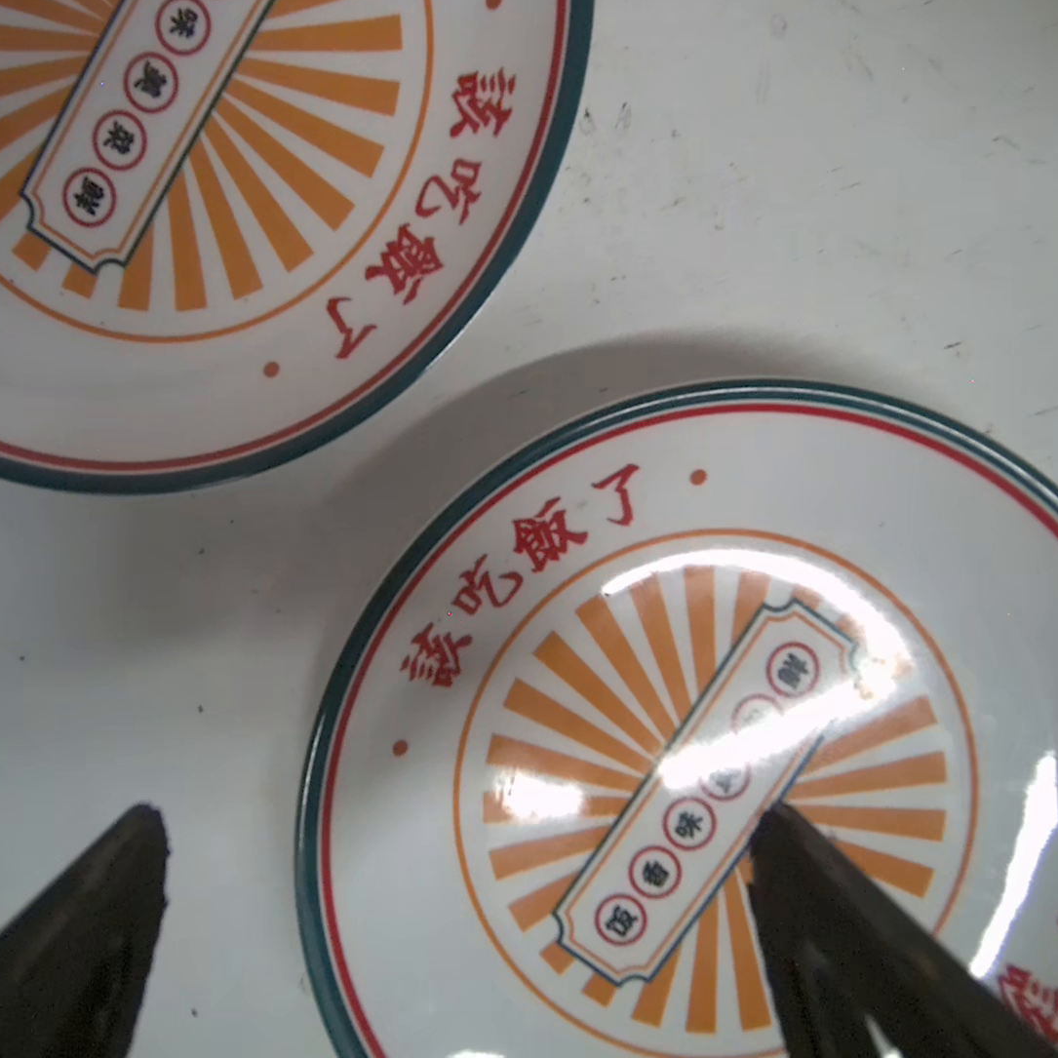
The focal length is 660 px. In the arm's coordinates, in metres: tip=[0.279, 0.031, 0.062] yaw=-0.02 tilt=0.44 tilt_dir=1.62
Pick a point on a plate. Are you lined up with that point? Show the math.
Plate: pixel (763, 592)
Where the gripper would land: (456, 709)
Offset right in the image ~ 0.067 m
Offset up in the image ~ 0.022 m
Image right, in the arm's axes = (cos(yaw), sin(yaw)) = (cos(-0.02), sin(-0.02)) = (1.000, -0.020)
Image up, in the arm's axes = (-sin(yaw), cos(yaw)) = (0.020, 1.000)
Move = offset right * image right + offset up * image up = 0.067 * (1.000, -0.020) + 0.022 * (0.020, 1.000) = (0.067, 0.021) m
Target = tip + move = (0.279, 0.031) + (0.067, 0.021) = (0.346, 0.052) m
Length of the move = sqrt(0.067**2 + 0.021**2) = 0.070 m
Lined up (within 0.02 m)? 0.070 >= 0.02, so no
